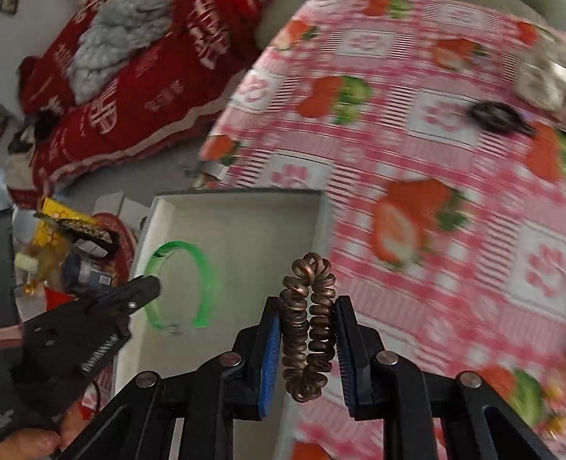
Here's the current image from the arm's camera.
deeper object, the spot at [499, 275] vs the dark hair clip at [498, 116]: The dark hair clip at [498, 116].
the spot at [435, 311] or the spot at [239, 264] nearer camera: The spot at [435, 311].
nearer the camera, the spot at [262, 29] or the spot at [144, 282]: The spot at [144, 282].
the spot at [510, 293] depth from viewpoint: 0.159 m.
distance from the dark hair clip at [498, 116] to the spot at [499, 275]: 0.157 m.
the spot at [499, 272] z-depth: 0.168 m.
